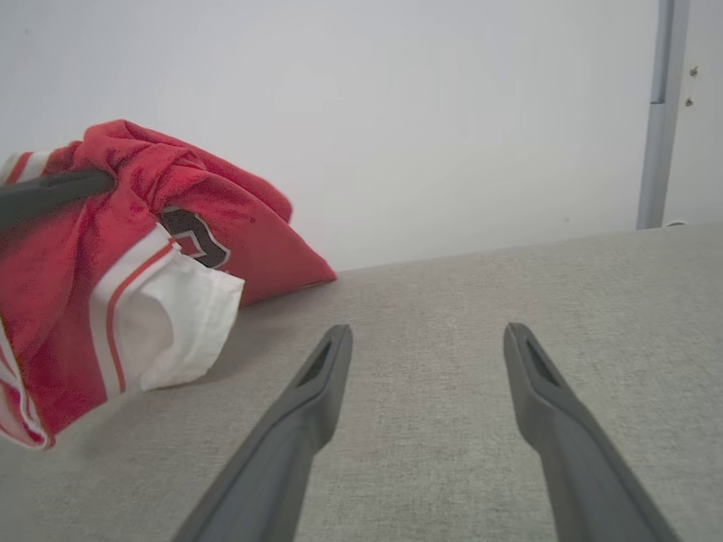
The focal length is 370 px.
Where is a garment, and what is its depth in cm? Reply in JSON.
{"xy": [87, 248], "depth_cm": 21.5}
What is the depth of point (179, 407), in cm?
26.7
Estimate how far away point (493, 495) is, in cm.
17.7
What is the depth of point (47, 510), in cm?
21.4
